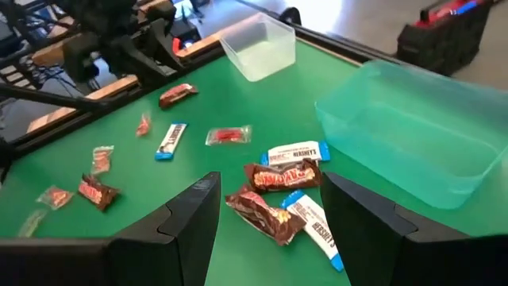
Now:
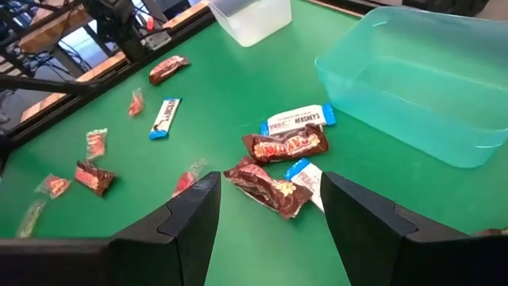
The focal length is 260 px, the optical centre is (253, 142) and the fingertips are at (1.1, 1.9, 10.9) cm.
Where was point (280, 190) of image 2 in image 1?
[276, 217]
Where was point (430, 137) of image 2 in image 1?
[413, 179]
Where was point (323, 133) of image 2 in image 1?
[318, 167]
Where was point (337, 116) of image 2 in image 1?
[332, 153]
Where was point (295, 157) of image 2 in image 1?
[292, 188]
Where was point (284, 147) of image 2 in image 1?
[282, 178]
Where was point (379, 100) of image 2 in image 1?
[370, 142]
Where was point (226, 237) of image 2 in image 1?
[223, 257]
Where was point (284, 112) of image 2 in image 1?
[284, 145]
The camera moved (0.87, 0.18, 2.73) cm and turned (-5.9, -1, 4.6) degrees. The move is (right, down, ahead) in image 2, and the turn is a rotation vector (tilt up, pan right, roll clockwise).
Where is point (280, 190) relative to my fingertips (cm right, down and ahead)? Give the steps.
In image 1: (276, 217)
Lens distortion: small
Corrected for the turn = (276, 217) rotated by (5.9, 1, -4.6) degrees = (285, 187)
Disparity in x = 285 − 280 = 5 px, too small to triangulate
Depth by eye ≈ 25.0 cm
Right of the camera = (x − centre x) × depth ÷ focal length = (280 − 253) × 25.0 ÷ 260 = 2.6 cm
Down from the camera = (y − centre y) × depth ÷ focal length = (190 − 142) × 25.0 ÷ 260 = 4.6 cm
Offset = (right, down, depth) − fingertips = (2.6, 4.6, 25.0) − (1.1, 1.9, 10.9) = (1.5, 2.7, 14.1) cm
Between the fingers? no
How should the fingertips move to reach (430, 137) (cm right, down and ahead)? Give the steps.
In image 1: (413, 179)
Lens distortion: small
Corrected for the turn = (413, 179) rotated by (5.9, 1, -4.6) degrees = (420, 139)
Disparity in x = 420 − 430 = -10 px
Pixels from centre = 420 − 253 = 167 px
Depth = (focal length × move right − pixels from centre × move ahead) ÷ disparity = (260 × 0.87 − 167 × 2.73) ÷ (-10) = (226.2 − 455.91) ÷ (-10) = -229.71 ÷ (-10) = 23.0 cm
Right of the camera ≈ 15.9 cm
Down from the camera ≈ -0.4 cm
Offset = (right, down, depth) − fingertips = (15.9, -0.4, 23.0) − (1.1, 1.9, 10.9) = (14.8, -2.3, 12.1) cm
Between the fingers? no
